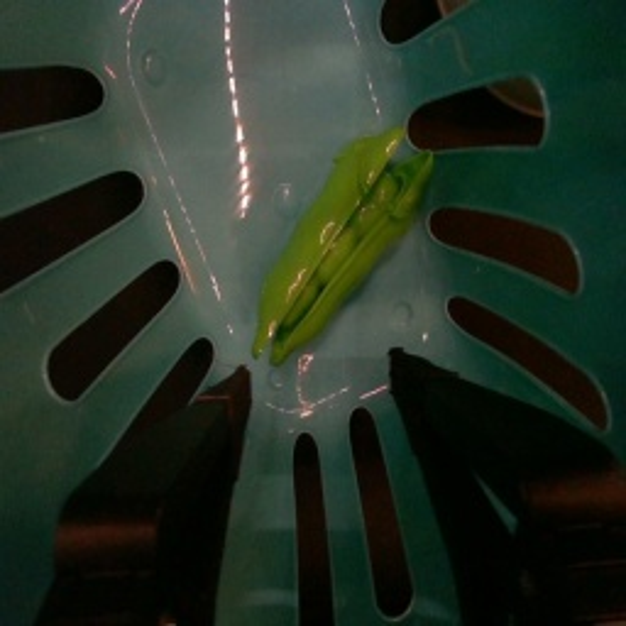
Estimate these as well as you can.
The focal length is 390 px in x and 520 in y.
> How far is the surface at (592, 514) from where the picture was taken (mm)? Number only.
72
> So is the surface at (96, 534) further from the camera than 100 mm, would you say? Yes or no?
No
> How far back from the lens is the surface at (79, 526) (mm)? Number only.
69
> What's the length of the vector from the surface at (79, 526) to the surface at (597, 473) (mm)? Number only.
97
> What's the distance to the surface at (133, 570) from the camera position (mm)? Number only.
69
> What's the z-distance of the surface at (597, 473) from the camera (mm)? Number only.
73
